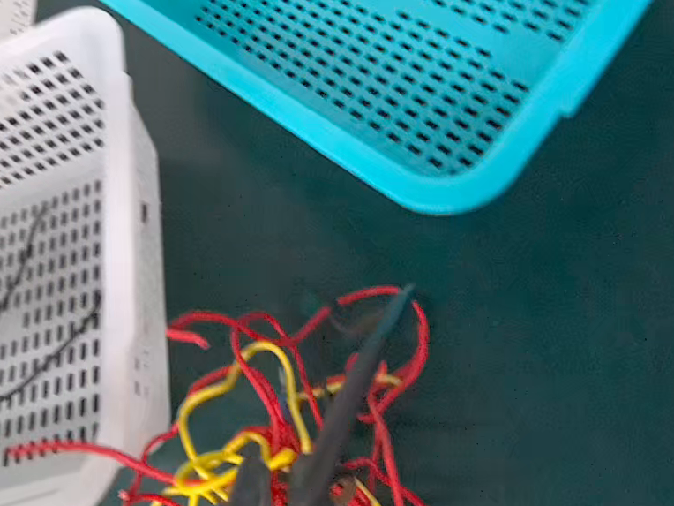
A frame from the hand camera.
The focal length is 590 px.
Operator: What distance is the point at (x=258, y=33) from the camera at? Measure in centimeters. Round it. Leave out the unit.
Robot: 43
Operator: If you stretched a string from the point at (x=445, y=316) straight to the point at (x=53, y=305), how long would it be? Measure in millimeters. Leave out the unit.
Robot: 261
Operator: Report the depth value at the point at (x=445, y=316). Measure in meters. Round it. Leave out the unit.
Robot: 0.33
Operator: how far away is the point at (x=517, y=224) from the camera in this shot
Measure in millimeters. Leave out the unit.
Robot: 337
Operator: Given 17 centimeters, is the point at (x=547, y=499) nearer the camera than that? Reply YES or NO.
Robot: NO
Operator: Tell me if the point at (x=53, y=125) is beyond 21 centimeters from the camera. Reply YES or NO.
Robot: YES
